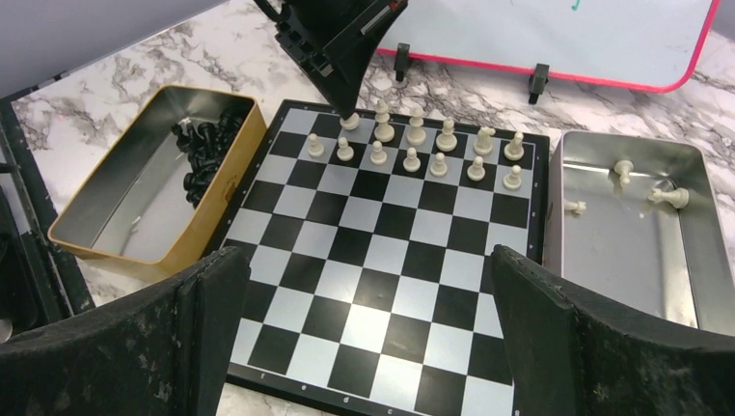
[request] camera distance: the spot at pixel <244, 90> less than the spot at pixel <563, 370>? (yes/no)
[reply] No.
[request] Determine whether the spot at pixel <393, 112> is positioned farther from the camera than the spot at pixel <568, 170>. (yes/no)
[reply] Yes.
[request] What depth does the camera see the spot at pixel <38, 1> at? No need to be exact. Reply in plain English.
[reply] 52cm or so.
[request] What distance is the spot at pixel <379, 374> from the camera at? No need to be exact. Reply in plain English.
[reply] 30cm.
[request] the depth at the spot at pixel <530, 41>? No need to be exact. Reply in plain English.
[reply] 43cm or so.
